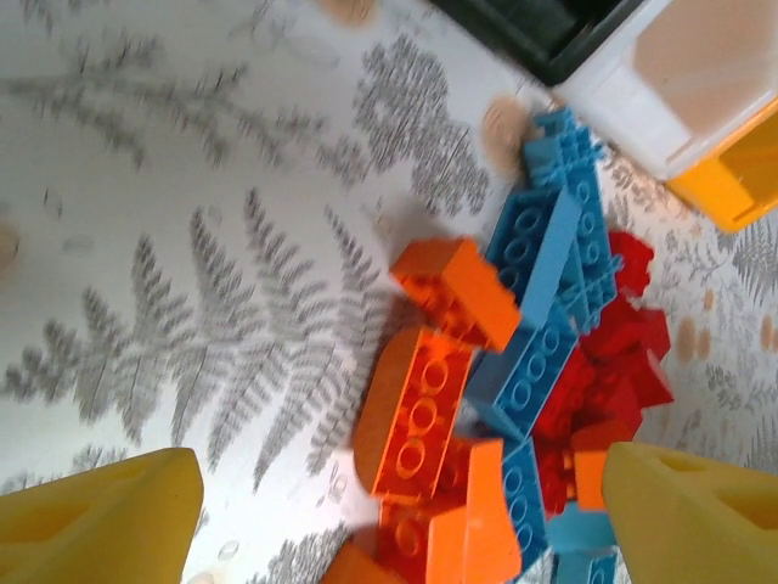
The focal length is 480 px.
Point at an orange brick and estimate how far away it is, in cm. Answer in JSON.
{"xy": [444, 274], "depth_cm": 17.2}
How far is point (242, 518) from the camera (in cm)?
16.2
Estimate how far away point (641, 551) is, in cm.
8.1
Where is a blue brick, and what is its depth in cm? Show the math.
Pixel: (533, 237)
Endpoints: (493, 239), (564, 263)
Apparent span = √((564 − 493)² + (263 − 239)²) = 75 px
True span ≈ 3.6 cm
Distance = focal length × true span ÷ apparent span = 480 × 3.6 ÷ 75 = 23.0 cm
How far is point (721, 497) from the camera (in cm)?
6.9
